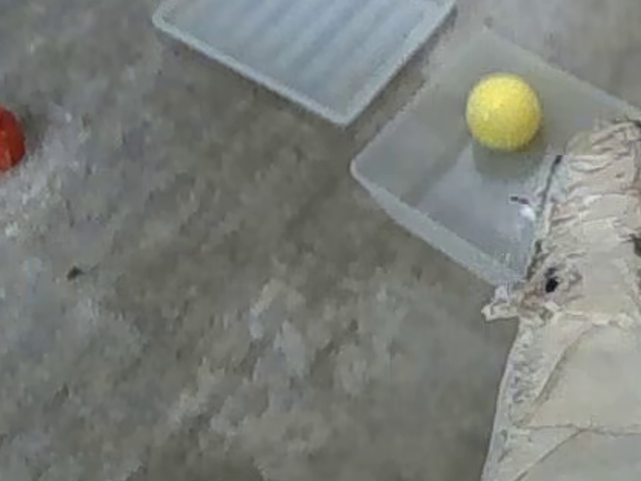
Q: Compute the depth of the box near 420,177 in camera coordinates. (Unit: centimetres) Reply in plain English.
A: Around 89.1 cm.
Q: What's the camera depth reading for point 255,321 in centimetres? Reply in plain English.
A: Approximately 86.9 cm.
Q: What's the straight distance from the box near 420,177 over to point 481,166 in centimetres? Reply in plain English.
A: Straight line: 5.6 cm.
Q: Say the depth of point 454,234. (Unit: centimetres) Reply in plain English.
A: Roughly 82.7 cm from the viewpoint.
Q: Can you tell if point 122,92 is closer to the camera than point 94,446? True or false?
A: False.
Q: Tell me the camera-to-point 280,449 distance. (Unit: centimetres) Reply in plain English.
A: 80.5 cm or so.
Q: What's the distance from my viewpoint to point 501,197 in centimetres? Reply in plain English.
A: About 85.2 cm from the camera.
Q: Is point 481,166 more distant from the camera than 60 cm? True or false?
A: True.
